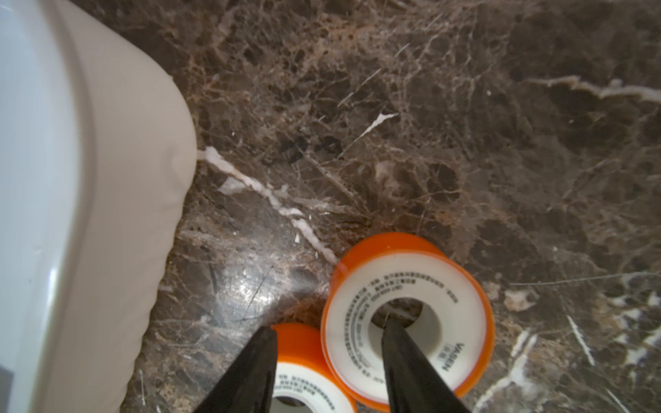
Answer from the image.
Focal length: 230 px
The surface at column 377, row 141 from the surface at column 188, row 360, distance, in metres? No need to be exact. Reply in plain English. The distance is about 0.16 m.
The surface at column 377, row 141 — depth, in metres? No need to be exact. Reply in plain English. 0.11 m or so.
Compute the norm of the vector from the surface at column 276, row 101 to the surface at column 169, row 21. [metres] No need to be exact. Reply in plain English. Estimated: 0.06 m.
Of the two, the surface at column 188, row 360 and the surface at column 276, row 101, which one is farther back? Reply in plain English. It would be the surface at column 188, row 360.
The surface at column 169, row 21 is how far from the camera, in metres? No need to be exact. Reply in plain English. That's 0.11 m.
